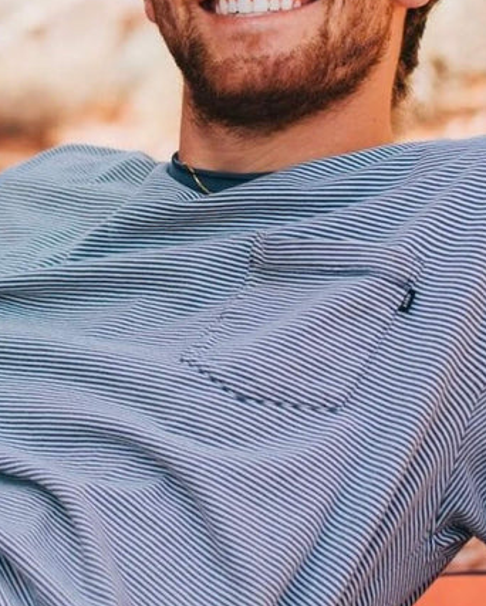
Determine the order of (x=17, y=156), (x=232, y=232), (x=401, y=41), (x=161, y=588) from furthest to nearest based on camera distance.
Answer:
(x=17, y=156) > (x=401, y=41) > (x=232, y=232) > (x=161, y=588)

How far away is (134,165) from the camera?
6.55 feet

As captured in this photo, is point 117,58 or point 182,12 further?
point 117,58

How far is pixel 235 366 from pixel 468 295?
25 centimetres

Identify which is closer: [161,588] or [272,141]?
[161,588]

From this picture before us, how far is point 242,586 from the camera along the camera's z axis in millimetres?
1318

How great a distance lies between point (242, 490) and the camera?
1.34m

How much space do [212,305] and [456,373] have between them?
0.29 metres

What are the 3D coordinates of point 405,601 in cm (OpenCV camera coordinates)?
(18, 33, 152)

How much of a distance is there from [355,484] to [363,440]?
4cm

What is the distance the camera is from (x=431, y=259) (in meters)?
1.41

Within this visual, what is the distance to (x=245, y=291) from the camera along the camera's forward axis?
1.49 meters

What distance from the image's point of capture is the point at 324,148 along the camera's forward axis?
1.75 m

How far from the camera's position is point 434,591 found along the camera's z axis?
92.2 inches

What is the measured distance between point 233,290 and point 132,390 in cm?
16

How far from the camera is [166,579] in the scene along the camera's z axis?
1.33 m

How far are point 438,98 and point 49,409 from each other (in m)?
6.85

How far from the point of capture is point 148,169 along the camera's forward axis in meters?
2.00

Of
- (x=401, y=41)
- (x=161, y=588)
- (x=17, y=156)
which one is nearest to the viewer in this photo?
(x=161, y=588)

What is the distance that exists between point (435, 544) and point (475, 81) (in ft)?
23.0

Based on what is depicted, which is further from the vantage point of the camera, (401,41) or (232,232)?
(401,41)

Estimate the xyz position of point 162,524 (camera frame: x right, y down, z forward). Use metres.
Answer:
(-0.08, 0.22, 1.35)

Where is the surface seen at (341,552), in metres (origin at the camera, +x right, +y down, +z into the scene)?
(0.10, 0.24, 1.34)
